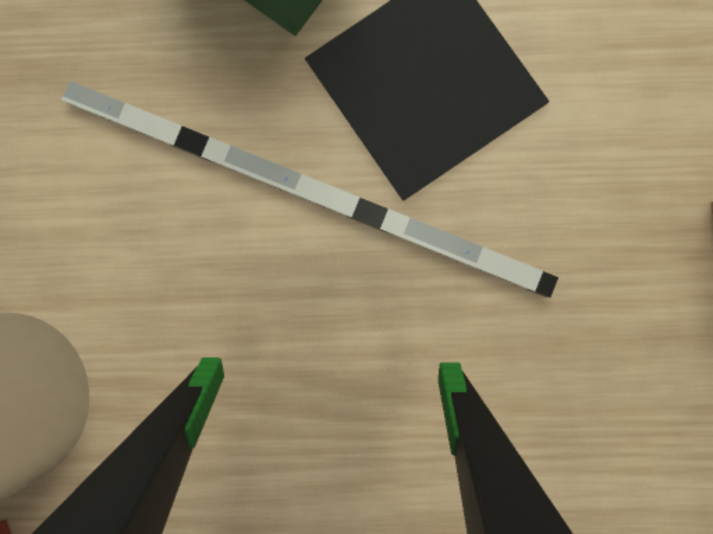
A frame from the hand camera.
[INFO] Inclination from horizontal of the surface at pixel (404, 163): 0 degrees
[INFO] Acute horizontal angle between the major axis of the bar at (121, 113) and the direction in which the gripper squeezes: 21 degrees
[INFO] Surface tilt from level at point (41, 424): 90 degrees
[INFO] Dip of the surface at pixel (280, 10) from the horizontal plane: 90 degrees
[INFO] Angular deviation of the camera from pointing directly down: 3 degrees
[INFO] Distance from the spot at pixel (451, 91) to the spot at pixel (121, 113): 163 millimeters
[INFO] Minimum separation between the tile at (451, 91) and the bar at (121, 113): 7 millimeters
